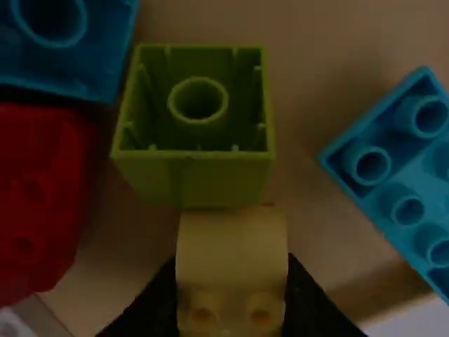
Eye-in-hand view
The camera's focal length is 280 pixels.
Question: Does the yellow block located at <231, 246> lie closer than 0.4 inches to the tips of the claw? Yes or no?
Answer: No.

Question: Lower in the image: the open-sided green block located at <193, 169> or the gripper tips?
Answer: The gripper tips.

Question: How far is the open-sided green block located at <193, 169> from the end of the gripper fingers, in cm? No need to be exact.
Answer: Roughly 5 centimetres.

